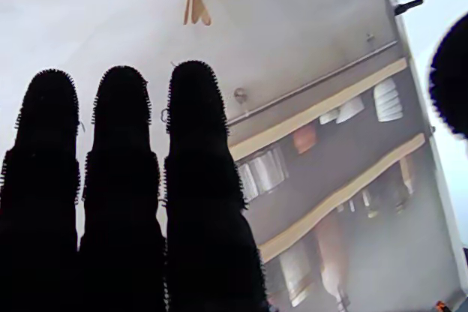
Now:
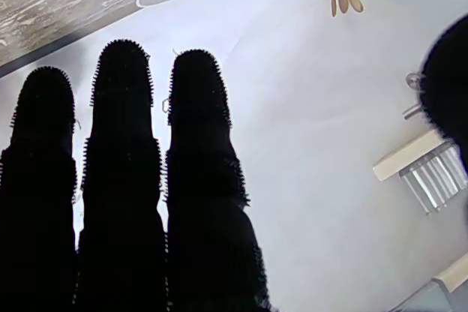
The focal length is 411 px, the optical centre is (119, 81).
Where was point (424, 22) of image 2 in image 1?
[259, 45]
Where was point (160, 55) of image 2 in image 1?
[12, 28]
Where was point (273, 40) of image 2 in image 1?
[128, 36]
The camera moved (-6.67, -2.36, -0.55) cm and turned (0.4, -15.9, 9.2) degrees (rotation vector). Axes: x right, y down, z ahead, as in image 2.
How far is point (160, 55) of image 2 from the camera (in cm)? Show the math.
Same point in image 1: (12, 28)
Lens distortion: small
With the camera's turn undone = (12, 28) rotated by (-0.4, 15.9, -9.2) degrees = (121, 41)
Shift in x = 121 - 160 = -39 px
Pixels from centre = 121 - 119 = 2 px
Depth = (focal length × move right - pixels from centre × move ahead) / shift = (411 × (-6.67) - 2 × (-0.55)) / (-39) = (-2741.37 - (-1.1)) / (-39) = -2740.27 / (-39) = 70.3 cm
